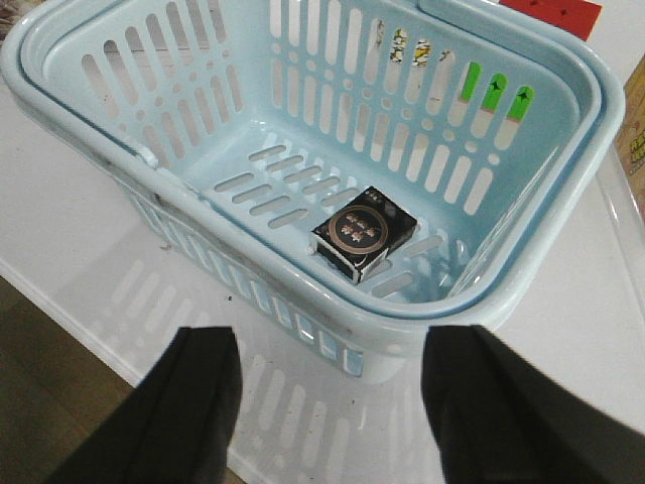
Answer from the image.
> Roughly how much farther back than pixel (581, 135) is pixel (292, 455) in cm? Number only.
8.7
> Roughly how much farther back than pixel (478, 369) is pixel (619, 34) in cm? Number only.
50.6
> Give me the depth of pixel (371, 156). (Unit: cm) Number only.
45.0
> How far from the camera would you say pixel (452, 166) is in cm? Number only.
39.8
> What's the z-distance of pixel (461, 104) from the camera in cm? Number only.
36.0
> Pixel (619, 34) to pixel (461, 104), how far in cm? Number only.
38.1
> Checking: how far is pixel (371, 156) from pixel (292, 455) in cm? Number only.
25.4
